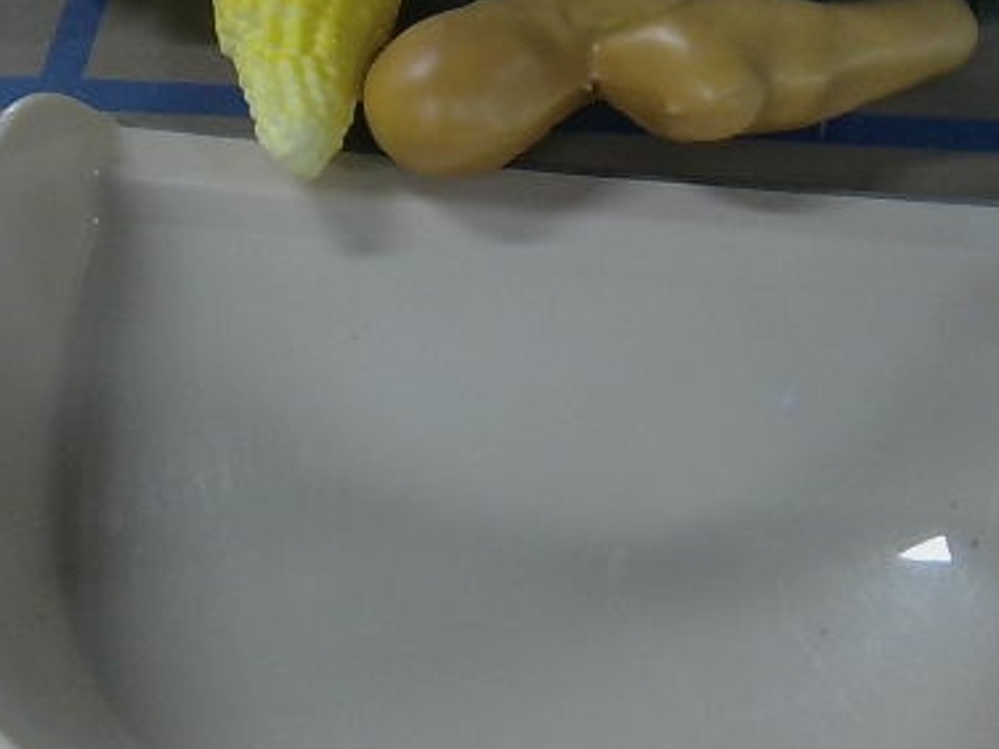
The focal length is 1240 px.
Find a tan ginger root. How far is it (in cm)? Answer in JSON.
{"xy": [479, 78], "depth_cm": 23.8}
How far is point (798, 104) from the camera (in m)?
0.246
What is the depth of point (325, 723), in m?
0.202
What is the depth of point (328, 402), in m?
0.236
